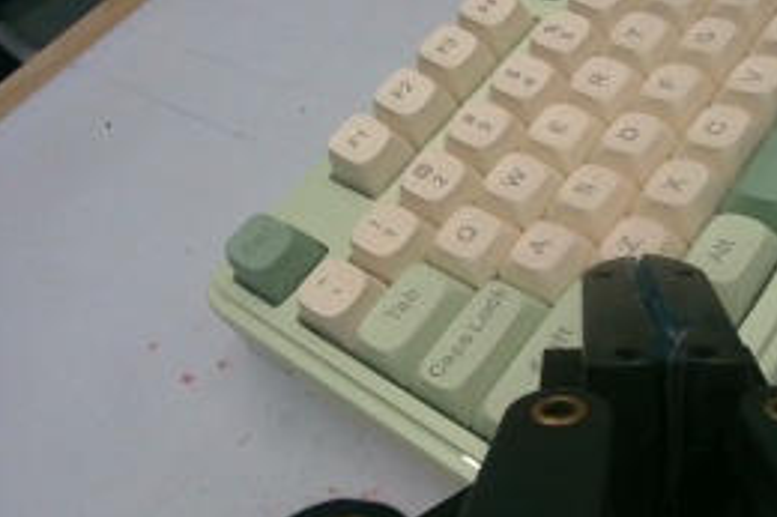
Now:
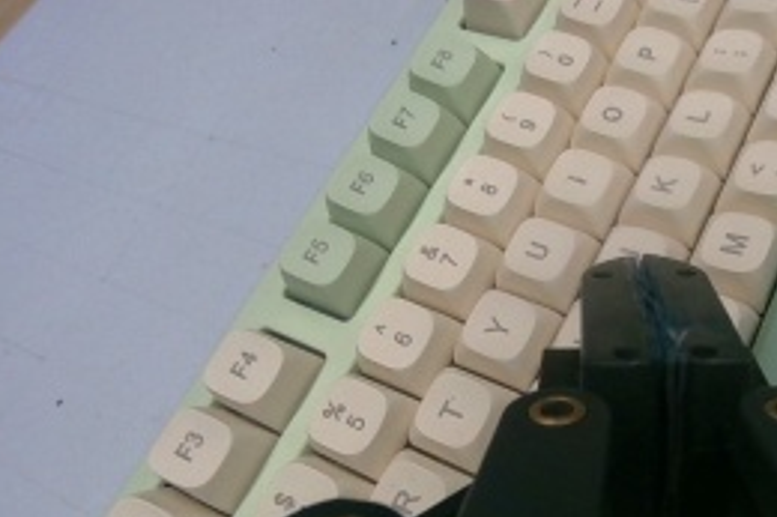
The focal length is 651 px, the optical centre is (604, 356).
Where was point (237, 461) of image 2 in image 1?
[477, 61]
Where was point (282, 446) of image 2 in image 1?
[507, 60]
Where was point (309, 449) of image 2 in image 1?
[530, 54]
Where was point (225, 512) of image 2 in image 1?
[463, 94]
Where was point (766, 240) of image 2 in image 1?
out of view
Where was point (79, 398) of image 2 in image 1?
[317, 106]
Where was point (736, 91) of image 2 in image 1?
out of view
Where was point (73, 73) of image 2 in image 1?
out of view
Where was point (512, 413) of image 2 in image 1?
on the gripper
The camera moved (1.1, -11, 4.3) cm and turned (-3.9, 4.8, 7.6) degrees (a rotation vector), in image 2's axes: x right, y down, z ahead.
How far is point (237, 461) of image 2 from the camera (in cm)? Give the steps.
Same point in image 1: (477, 61)
Lens distortion: small
Corrected for the turn = (477, 61) rotated by (3.9, -4.8, -7.6) degrees = (371, 23)
Shift in y = 23 − 461 = -438 px
Pixels from centre = 23 − 356 = -333 px
Depth = (focal length × move down − pixels from centre × move ahead) / shift = (651 × (-11) − (-333) × 4.3) / (-438) = (-7161 − (-1431.9)) / (-438) = -5729.1 / (-438) = 13.1 cm
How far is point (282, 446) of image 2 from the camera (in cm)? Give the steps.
Same point in image 1: (507, 60)
Lens distortion: small
Corrected for the turn = (507, 60) rotated by (3.9, -4.8, -7.6) degrees = (403, 19)
Shift in y = 19 − 446 = -427 px
Pixels from centre = 19 − 356 = -337 px
Depth = (focal length × move down − pixels from centre × move ahead) / shift = (651 × (-11) − (-337) × 4.3) / (-427) = (-7161 − (-1449.1)) / (-427) = -5711.9 / (-427) = 13.4 cm
